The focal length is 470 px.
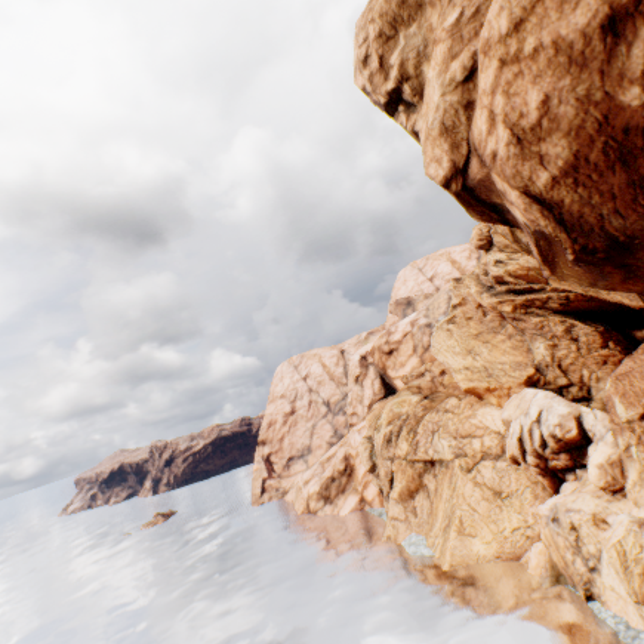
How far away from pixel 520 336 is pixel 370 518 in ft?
118

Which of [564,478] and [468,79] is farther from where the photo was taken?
[564,478]

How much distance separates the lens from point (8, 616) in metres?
80.0

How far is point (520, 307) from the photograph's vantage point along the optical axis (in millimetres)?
50178

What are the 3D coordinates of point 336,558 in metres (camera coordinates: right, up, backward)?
(1.47, -28.84, -62.76)

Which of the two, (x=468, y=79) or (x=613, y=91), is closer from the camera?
(x=613, y=91)

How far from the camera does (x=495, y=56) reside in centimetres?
621

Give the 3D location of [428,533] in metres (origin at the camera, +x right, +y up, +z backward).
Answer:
(11.97, -23.97, -59.03)

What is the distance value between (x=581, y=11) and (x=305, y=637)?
174 feet

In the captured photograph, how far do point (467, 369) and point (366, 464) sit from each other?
20566 millimetres

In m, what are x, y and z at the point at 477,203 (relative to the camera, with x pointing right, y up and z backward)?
(2.53, 1.99, -7.85)

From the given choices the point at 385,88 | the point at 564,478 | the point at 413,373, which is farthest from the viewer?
the point at 413,373

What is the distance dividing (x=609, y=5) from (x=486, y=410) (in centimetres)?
6158

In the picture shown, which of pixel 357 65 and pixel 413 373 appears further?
pixel 413 373

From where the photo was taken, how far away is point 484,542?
170 ft

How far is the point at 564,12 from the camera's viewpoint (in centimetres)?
537

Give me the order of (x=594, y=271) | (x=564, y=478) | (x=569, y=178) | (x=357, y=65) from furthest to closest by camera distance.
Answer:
(x=564, y=478), (x=357, y=65), (x=594, y=271), (x=569, y=178)

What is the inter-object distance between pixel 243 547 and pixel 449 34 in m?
82.8

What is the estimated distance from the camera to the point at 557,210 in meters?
6.33

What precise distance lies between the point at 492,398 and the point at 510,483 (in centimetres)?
1067

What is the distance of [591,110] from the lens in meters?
5.55

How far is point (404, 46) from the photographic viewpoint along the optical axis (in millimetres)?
9791

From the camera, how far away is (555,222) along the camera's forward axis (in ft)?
21.3
